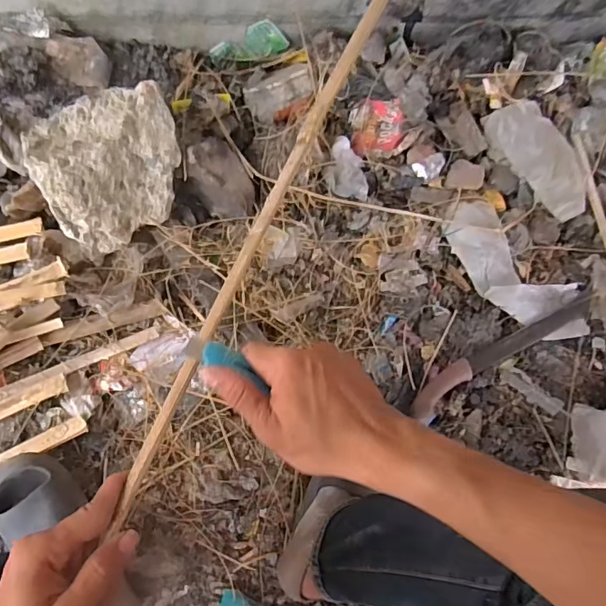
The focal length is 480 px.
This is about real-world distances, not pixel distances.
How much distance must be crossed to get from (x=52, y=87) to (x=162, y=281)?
0.34 metres

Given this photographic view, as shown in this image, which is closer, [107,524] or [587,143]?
[107,524]

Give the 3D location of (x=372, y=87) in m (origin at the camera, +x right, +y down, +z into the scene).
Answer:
(0.108, -0.347, 0.891)

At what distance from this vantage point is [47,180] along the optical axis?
669 millimetres

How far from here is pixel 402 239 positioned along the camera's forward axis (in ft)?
2.88

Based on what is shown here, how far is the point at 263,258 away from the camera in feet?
2.69

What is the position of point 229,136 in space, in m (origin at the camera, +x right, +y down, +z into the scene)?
(-0.126, -0.264, 0.835)

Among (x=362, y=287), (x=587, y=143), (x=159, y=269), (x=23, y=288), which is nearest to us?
(x=23, y=288)

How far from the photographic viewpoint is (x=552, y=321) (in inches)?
34.48

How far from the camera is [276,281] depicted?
2.697 feet

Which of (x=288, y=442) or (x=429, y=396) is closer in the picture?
(x=288, y=442)

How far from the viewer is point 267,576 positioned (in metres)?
0.69

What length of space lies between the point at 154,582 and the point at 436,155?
2.780 feet

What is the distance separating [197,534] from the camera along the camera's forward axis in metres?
0.68

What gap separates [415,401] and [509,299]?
24.5 cm

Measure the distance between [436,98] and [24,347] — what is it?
78.8 cm

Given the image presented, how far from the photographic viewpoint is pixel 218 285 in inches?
30.47

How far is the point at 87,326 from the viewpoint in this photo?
2.359ft

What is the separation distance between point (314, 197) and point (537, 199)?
0.39 meters

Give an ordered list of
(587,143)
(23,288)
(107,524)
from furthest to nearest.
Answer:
(587,143), (23,288), (107,524)

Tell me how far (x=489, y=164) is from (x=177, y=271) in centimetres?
58.4

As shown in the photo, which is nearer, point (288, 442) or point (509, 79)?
point (288, 442)

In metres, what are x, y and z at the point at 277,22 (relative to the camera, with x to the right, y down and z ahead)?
(-0.049, -0.435, 0.850)
